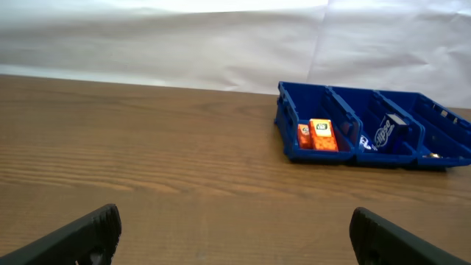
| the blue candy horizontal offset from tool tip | right 246 mm |
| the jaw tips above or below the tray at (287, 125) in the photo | below |
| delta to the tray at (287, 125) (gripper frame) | right 76 mm, down 92 mm, forward 296 mm |
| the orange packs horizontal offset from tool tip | right 131 mm |
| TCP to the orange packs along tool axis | 283 mm |
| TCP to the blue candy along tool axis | 312 mm |
